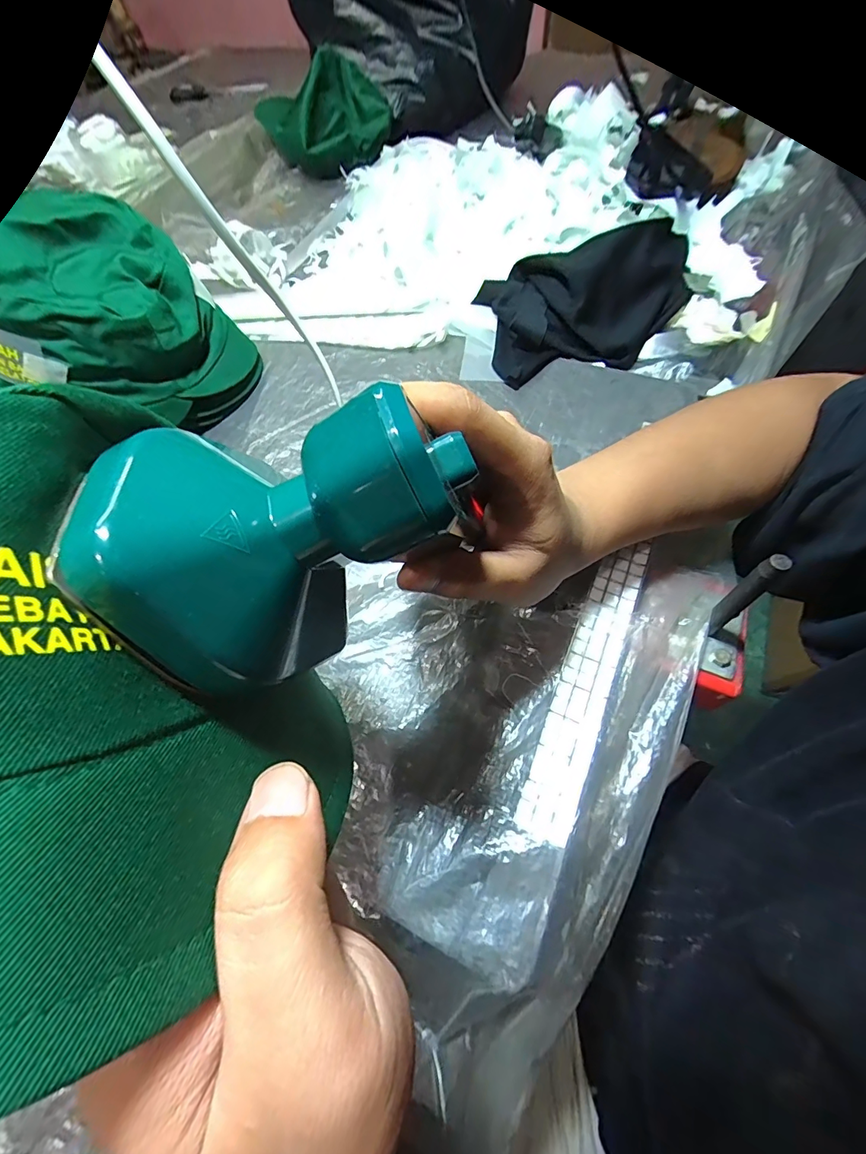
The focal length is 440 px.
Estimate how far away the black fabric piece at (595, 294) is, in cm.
42.5
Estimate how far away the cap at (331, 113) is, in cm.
68.3
